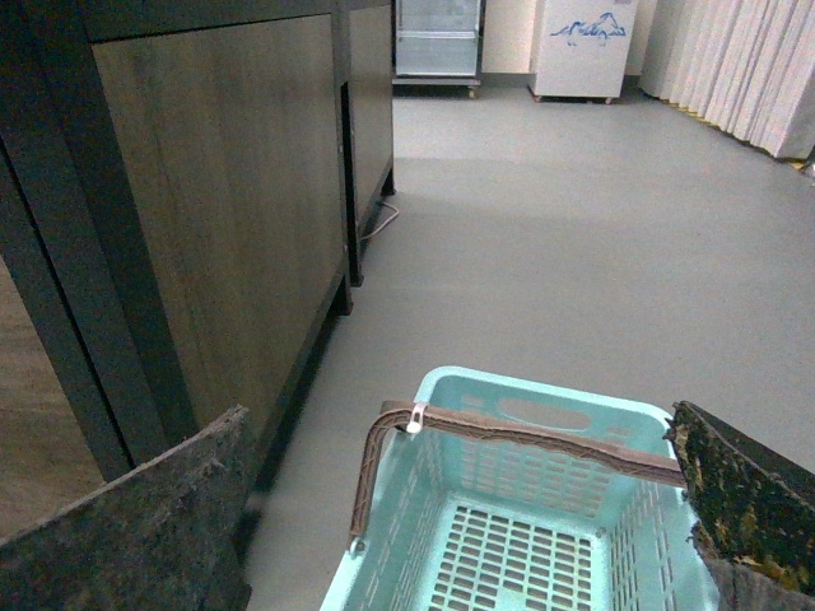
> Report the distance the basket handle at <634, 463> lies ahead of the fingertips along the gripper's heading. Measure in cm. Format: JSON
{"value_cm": 17.9}
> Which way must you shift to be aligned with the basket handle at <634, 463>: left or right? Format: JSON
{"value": "right"}
